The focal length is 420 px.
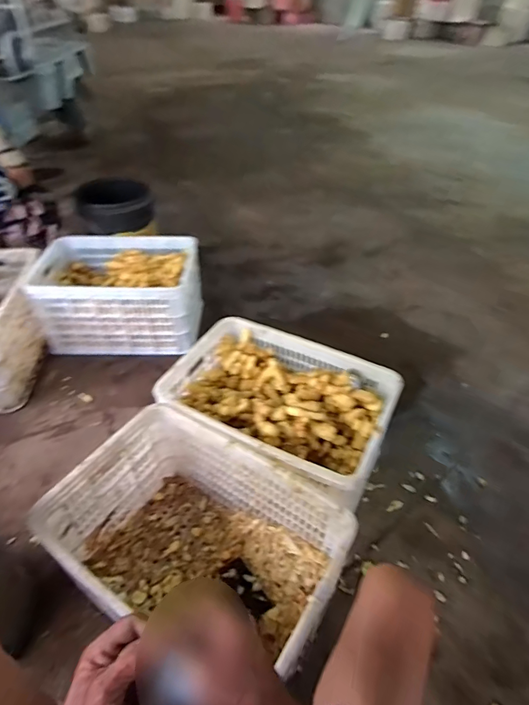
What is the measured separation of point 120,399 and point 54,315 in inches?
14.37

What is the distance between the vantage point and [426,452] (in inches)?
45.94

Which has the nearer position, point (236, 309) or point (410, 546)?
point (410, 546)

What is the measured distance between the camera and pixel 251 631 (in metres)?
0.39

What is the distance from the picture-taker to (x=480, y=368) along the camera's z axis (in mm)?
1410

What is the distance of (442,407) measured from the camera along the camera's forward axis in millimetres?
1404

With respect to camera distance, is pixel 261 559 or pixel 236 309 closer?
pixel 261 559

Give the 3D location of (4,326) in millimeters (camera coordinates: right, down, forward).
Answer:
(-766, -75, 1242)

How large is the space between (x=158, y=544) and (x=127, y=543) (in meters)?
0.07

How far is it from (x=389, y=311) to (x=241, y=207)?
3.865 ft

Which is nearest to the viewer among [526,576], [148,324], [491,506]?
[526,576]

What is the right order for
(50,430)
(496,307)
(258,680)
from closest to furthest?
1. (258,680)
2. (50,430)
3. (496,307)

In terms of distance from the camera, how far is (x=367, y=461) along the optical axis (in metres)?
0.87

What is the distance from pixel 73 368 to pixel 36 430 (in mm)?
273

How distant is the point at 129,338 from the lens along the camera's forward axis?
149.1 cm

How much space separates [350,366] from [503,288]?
1.12m

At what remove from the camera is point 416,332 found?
159.9cm

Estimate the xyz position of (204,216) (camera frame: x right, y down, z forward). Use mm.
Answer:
(-329, -756, 2333)

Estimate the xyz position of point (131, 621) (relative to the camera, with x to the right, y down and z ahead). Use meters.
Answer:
(-0.136, 0.275, 0.430)

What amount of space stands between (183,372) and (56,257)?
2.672ft

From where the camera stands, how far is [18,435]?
1.27 meters

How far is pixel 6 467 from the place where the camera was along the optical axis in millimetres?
1181

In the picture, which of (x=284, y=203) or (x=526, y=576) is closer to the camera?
(x=526, y=576)
